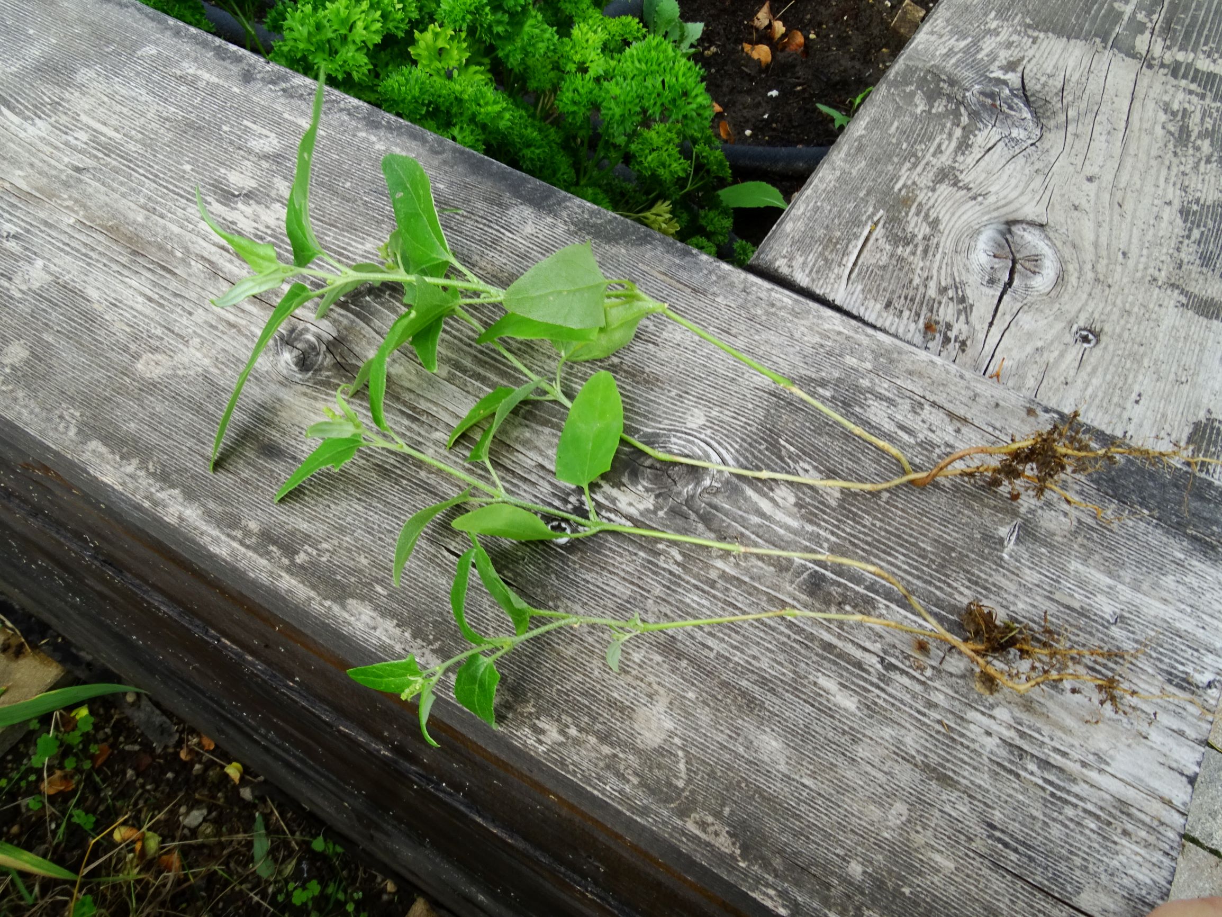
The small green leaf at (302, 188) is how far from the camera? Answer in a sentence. The small green leaf at (302, 188) appears at a camera distance of 33.9 centimetres.
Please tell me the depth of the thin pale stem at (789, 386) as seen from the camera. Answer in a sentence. The range from the camera to the thin pale stem at (789, 386) is 39.9 centimetres.
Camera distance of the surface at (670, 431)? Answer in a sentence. The surface at (670, 431) has a depth from the camera of 39.6 centimetres.
